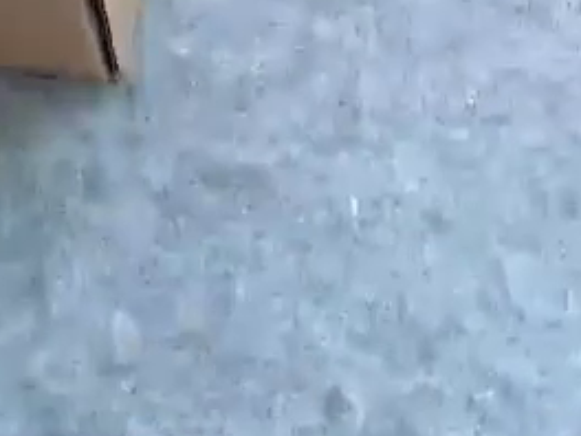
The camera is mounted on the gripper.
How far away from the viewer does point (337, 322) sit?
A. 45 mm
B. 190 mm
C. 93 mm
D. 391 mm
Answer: B.
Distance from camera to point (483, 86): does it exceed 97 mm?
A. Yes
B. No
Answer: A.
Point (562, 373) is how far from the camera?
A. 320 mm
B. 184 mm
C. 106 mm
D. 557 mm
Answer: B.
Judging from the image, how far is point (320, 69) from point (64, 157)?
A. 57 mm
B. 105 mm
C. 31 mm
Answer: A.
